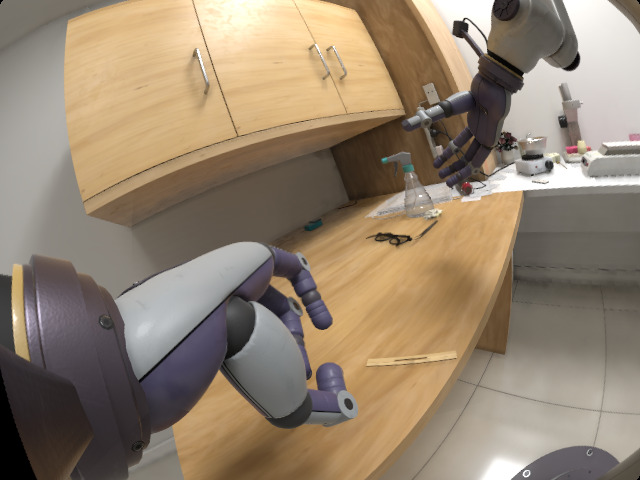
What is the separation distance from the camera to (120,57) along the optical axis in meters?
0.312

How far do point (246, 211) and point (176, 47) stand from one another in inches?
31.71

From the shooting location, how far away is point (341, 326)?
362 millimetres

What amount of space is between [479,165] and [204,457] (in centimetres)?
55.3

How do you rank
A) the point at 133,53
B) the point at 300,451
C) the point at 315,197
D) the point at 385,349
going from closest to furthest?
the point at 300,451, the point at 385,349, the point at 133,53, the point at 315,197

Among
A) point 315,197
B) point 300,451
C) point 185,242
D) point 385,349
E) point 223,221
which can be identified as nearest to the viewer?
point 300,451

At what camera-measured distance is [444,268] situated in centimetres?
39.5

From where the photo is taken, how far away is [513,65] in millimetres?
155

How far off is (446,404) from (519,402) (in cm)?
31.7

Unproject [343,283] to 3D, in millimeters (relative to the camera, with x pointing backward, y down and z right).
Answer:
(-499, 92, 50)

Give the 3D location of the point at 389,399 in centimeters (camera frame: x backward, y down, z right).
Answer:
(-20.5, 16.7, 7.3)

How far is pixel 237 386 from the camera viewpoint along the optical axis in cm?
7.5

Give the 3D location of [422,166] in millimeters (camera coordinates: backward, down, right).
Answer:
(-1010, -342, 477)

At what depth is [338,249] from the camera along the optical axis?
714 millimetres

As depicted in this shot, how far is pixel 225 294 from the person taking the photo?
0.249 ft

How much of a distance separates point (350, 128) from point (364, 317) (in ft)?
2.552

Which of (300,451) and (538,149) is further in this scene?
(538,149)

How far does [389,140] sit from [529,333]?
1203mm

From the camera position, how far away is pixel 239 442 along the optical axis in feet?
0.645

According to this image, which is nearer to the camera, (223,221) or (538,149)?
(538,149)

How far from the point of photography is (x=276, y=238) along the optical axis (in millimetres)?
1212

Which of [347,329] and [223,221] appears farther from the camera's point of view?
[223,221]

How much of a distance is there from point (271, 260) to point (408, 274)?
36.6 cm
